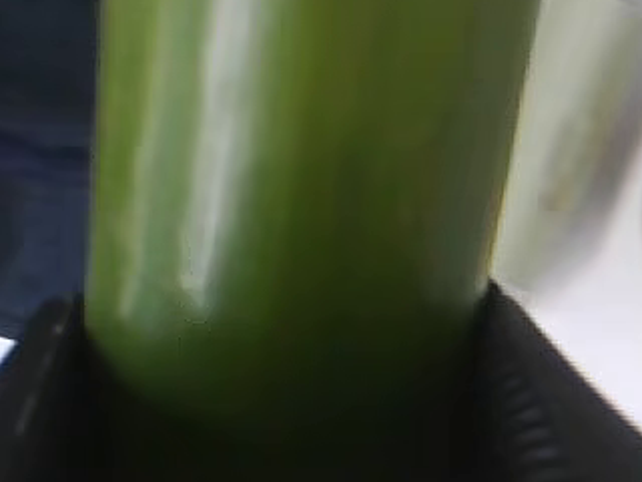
The photo places the spot at pixel (117, 223) at a depth of 9.7 cm.
The 3D distance between the spot at pixel (418, 428) and the spot at pixel (117, 223) comes to 3.7 cm.
The spot at pixel (348, 93) sits 8.6 cm from the camera.
Judging by eye, the spot at pixel (496, 426) is 9.3 cm from the camera.
Taking depth into account, the spot at pixel (496, 426) and the spot at pixel (348, 93) are 3.4 cm apart.
In this image, the depth of the spot at pixel (169, 89) is roughly 8.9 cm.
